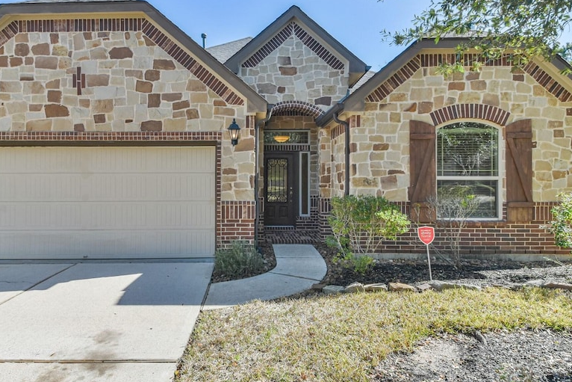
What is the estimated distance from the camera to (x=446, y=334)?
408 centimetres

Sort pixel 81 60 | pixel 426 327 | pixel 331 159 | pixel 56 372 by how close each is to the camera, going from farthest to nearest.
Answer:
pixel 331 159, pixel 81 60, pixel 426 327, pixel 56 372

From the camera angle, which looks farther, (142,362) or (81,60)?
(81,60)

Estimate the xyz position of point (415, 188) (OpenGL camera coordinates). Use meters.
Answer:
(2.57, 0.06, -7.58)

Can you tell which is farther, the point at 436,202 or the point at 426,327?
the point at 436,202

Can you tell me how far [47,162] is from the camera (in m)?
7.14

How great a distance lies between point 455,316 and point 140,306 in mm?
3926

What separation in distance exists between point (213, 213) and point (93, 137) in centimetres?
288

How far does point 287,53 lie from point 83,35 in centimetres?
533

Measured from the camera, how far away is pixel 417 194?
24.8 ft

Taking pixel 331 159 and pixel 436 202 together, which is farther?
pixel 331 159

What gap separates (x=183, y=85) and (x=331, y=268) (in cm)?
462

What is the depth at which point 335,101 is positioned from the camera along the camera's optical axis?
1022 centimetres

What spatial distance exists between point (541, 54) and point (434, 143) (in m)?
2.64

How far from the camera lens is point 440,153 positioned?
25.7 feet

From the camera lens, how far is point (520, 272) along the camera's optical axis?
684cm

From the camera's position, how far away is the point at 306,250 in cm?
843

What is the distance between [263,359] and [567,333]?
3270mm

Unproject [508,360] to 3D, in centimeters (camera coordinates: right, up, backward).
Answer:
(197, -151, -351)

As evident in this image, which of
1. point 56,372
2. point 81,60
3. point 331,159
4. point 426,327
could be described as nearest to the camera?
point 56,372

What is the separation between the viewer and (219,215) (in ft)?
24.0

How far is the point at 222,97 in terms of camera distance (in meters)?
7.21

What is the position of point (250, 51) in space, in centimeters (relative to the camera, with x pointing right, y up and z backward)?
(-101, 389, -993)
